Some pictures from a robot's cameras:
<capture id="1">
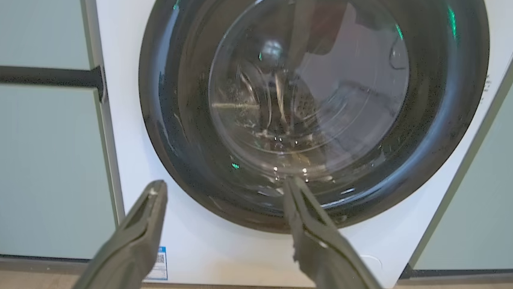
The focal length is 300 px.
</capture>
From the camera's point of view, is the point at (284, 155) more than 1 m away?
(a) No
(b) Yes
(a)
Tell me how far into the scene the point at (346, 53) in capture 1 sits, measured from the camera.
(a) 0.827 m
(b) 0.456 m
(b)
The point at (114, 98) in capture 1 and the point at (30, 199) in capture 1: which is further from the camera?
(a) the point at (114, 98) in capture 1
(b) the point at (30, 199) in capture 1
(b)
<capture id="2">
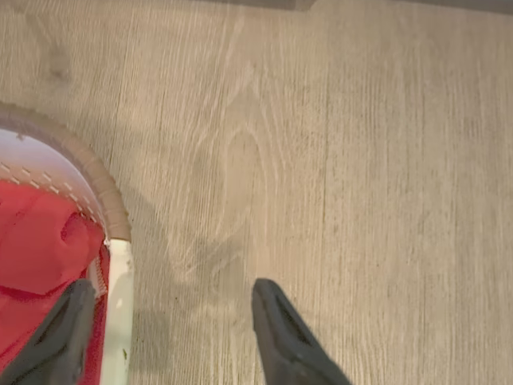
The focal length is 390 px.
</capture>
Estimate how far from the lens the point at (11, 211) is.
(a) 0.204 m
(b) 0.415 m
(a)
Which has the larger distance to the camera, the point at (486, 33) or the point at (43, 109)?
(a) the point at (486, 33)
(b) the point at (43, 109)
(a)
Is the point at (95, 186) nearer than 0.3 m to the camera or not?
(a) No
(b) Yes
(b)
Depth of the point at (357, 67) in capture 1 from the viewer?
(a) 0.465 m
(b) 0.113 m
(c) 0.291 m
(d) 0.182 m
(a)
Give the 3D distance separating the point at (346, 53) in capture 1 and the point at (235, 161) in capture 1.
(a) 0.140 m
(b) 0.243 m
(b)
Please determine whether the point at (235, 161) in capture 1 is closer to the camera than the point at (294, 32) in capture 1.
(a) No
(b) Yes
(a)
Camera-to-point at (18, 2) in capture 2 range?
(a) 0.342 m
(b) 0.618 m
(a)
